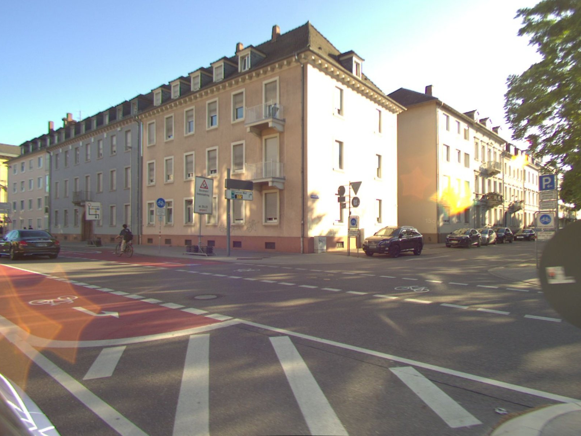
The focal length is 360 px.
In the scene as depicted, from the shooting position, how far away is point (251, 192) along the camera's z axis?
20.4 meters

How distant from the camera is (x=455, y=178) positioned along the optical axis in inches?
1443

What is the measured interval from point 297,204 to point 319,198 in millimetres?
1424

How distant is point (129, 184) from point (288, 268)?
85.7 ft

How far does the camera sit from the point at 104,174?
37366 mm

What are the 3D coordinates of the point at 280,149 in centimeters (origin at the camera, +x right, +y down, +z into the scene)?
(-57, -403, 2197)

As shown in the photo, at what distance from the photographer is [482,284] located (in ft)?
30.3

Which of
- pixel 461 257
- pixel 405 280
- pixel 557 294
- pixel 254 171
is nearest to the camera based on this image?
pixel 557 294

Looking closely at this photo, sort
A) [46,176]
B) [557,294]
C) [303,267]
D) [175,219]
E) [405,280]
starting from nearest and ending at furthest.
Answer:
[557,294] → [405,280] → [303,267] → [175,219] → [46,176]

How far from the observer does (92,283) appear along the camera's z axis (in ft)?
31.2

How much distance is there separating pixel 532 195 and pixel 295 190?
5768cm

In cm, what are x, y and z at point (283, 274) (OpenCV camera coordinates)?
(-20, 177, 1161)

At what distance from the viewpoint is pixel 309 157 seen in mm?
20836

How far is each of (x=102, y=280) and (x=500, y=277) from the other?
11.8 meters

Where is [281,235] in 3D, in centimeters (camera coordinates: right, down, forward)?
(-52, 100, 2187)

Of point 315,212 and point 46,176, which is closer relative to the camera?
point 315,212

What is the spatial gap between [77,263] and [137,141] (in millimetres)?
20170

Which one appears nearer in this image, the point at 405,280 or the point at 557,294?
the point at 557,294

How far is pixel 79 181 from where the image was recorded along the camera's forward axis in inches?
1623

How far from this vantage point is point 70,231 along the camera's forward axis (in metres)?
42.4

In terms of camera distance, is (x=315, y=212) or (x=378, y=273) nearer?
(x=378, y=273)

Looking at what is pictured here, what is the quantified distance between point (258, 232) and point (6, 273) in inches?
518

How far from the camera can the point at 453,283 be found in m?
9.36
